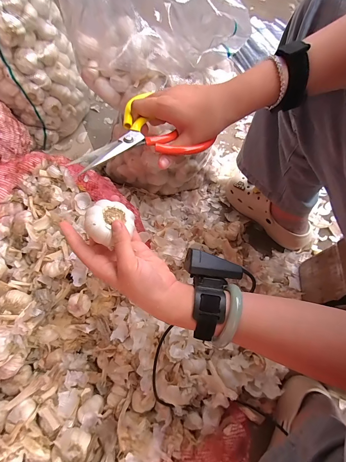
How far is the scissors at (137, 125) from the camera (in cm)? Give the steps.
Opposite edges: (80, 164), (214, 139)
Real span across the view ~ 15.8 cm
Apparent span = sqrt((214 - 80)**2 + (164 - 139)**2) = 136 px
Focal length ~ 240 px
Distance from the camera = focal length * real span / apparent span = 240 * 15.8 / 136 = 27.9 cm
